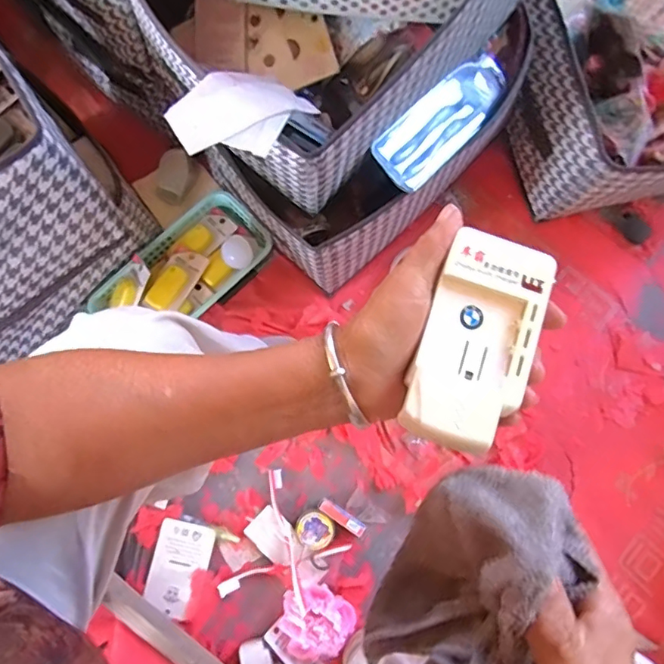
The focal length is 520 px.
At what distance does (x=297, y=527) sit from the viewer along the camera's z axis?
0.702m

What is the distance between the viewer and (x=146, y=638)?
0.673 m

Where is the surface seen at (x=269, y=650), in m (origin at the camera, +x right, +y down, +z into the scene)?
(-0.082, 0.417, 0.682)

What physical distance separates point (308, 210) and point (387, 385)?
1.278 feet

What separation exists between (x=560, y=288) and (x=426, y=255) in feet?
1.976

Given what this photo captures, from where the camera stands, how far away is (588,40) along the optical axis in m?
0.736

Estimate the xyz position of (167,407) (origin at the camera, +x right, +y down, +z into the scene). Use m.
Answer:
(-0.084, 0.038, 0.264)

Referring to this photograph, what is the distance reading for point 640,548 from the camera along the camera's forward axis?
702mm

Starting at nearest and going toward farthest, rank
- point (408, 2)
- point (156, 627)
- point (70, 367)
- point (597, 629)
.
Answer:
point (597, 629) < point (70, 367) < point (408, 2) < point (156, 627)

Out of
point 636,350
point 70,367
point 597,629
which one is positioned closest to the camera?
point 597,629

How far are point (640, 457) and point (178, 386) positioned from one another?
2.314ft

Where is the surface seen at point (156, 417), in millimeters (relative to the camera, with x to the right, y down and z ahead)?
(-89, 43, 264)

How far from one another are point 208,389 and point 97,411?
54 millimetres

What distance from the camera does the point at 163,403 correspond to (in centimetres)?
26.4

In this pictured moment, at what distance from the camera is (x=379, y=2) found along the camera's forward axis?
528mm

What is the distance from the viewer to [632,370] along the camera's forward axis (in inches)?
29.62

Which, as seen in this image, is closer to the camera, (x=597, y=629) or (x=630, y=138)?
(x=597, y=629)

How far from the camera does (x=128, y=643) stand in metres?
0.687

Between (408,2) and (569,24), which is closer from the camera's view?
(408,2)

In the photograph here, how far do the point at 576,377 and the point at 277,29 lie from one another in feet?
1.997

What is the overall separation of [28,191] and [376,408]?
421 mm

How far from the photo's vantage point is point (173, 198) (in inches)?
31.60

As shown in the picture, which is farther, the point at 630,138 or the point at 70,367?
the point at 630,138
